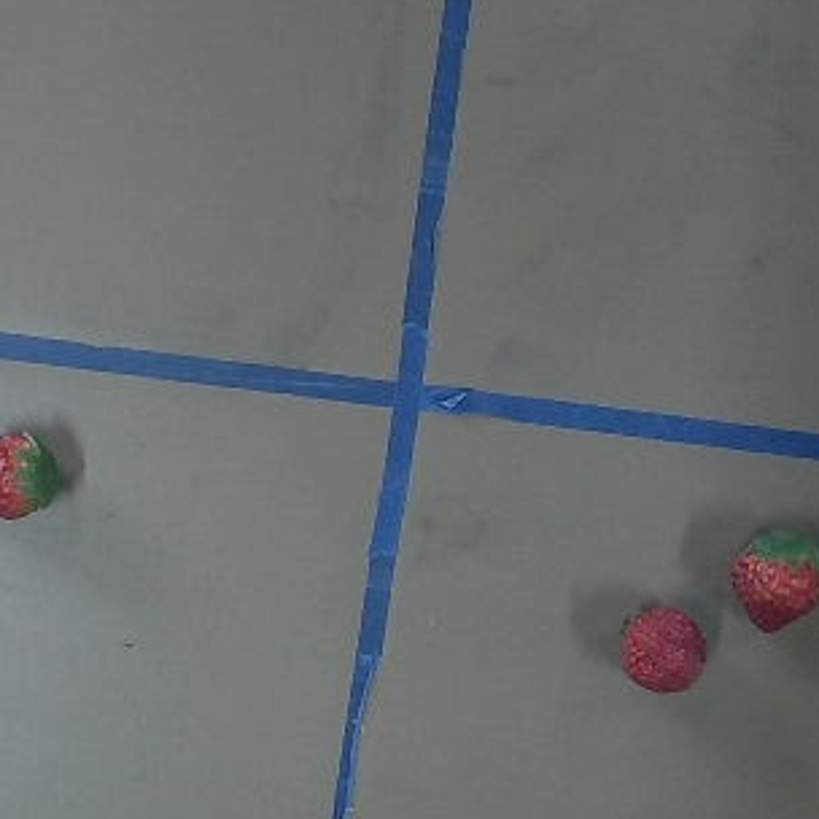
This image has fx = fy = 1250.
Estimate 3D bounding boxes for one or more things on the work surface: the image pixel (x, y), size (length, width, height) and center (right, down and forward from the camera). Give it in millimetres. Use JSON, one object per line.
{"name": "red strawberry", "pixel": [664, 650], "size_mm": [29, 26, 27], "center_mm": [93, 88, 478]}

